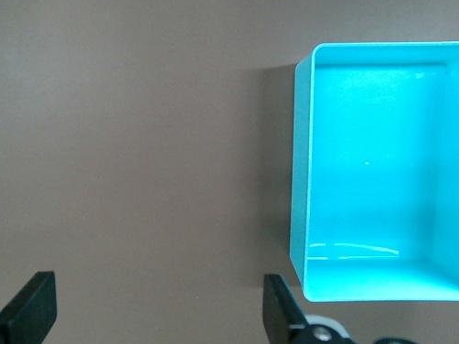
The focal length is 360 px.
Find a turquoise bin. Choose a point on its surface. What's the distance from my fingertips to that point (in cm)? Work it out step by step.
Where the fingertips would meet: pixel (162, 282), depth ≈ 16.4 cm
Turquoise bin: pixel (383, 179), depth ≈ 52.6 cm
Forward = object depth − fingertip depth = 52.6 − 16.4 = 36.2 cm
Right of the fingertips ≈ 30.7 cm
Down from the fingertips ≈ -2.0 cm
Total distance = √(forward² + right² + down²) = √(36.2² + 30.7² + (-2.0)²) = 47.5 cm
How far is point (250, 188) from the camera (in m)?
0.534
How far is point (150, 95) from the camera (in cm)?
51.8
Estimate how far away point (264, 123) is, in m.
0.521
